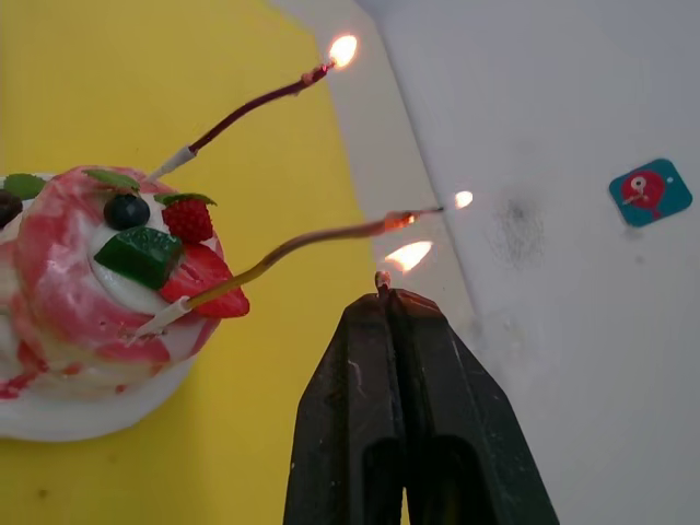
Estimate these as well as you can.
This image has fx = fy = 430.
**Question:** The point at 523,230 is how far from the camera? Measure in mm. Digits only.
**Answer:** 631

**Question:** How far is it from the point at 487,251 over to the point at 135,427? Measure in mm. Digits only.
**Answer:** 562

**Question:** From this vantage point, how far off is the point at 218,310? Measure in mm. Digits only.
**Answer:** 156

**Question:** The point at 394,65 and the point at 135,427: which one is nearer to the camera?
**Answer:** point at 135,427

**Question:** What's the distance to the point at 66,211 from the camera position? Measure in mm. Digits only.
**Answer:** 141

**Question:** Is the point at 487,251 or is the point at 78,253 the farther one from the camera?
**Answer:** point at 487,251

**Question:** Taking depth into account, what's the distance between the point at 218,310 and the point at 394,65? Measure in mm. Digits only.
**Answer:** 754

